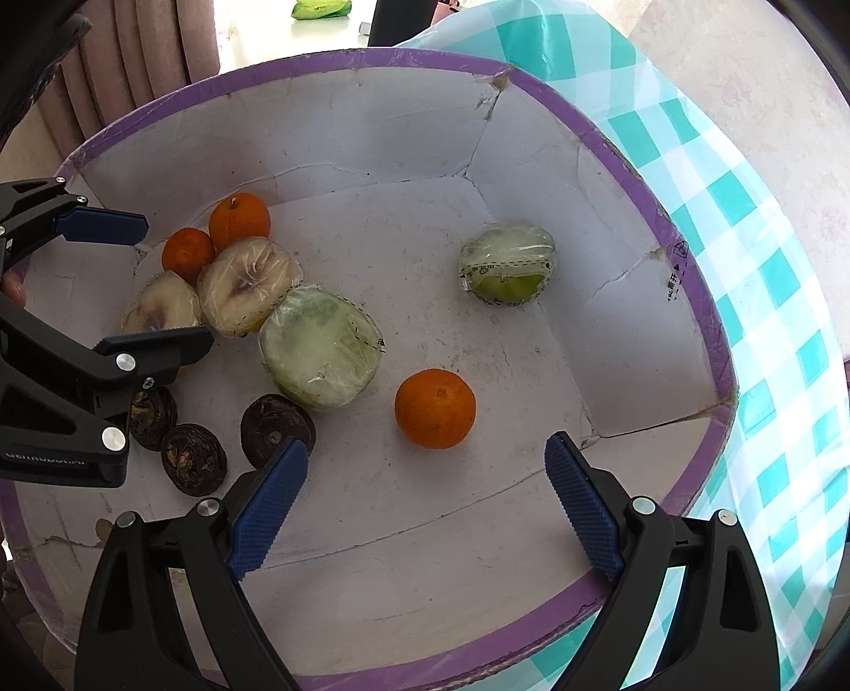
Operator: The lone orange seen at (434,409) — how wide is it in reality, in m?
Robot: 0.041 m
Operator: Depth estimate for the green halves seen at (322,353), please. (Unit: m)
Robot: 0.153 m
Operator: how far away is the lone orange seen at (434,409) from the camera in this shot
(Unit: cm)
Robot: 15.5 cm
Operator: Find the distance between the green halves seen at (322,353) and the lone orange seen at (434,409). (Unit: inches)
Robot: 2.4 in
